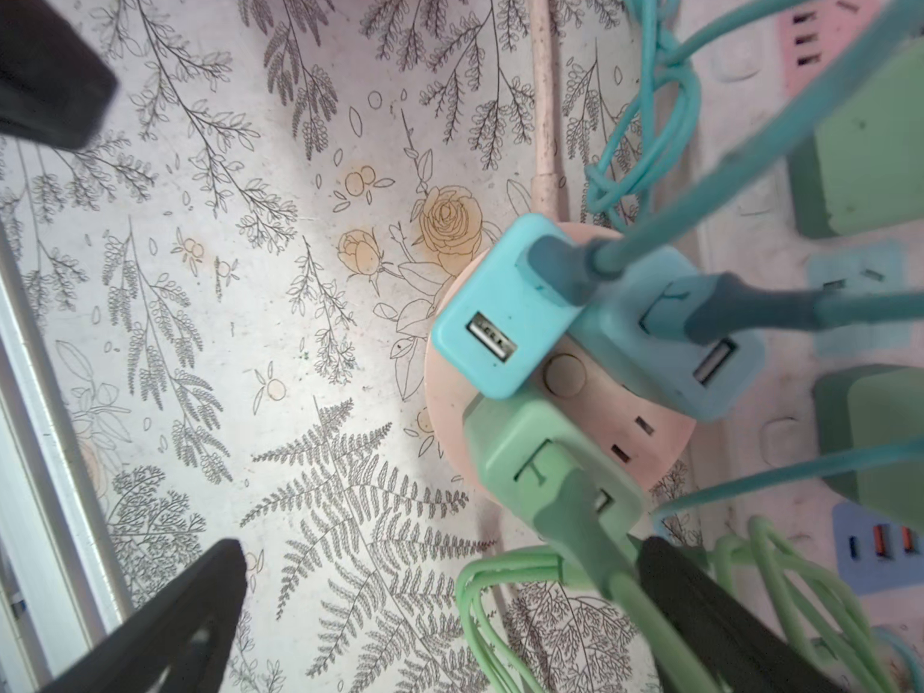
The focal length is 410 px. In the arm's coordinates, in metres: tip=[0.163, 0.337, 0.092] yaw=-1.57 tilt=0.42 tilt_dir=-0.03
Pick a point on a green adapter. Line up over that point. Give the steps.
Green adapter: pixel (918, 151)
Going straight down, the gripper lands at: (433, 450)
Offset right in the picture ≈ 0.120 m
Offset up in the picture ≈ 0.092 m
Picture right, in the arm's axes = (cos(yaw), sin(yaw)) = (cos(-1.57), sin(-1.57)) = (0.001, -1.000)
Picture up, in the arm's axes = (-sin(yaw), cos(yaw)) = (1.000, 0.001)
Move = offset right * picture right + offset up * picture up = 0.120 * (0.001, -1.000) + 0.092 * (1.000, 0.001) = (0.092, -0.120) m
New position = tip + move = (0.163, 0.337) + (0.092, -0.120) = (0.255, 0.217) m
Length of the move = sqrt(0.092^2 + (-0.120)^2) = 0.151 m
Lined up before moving (within 0.02 m)? 0.151 >= 0.02, so no
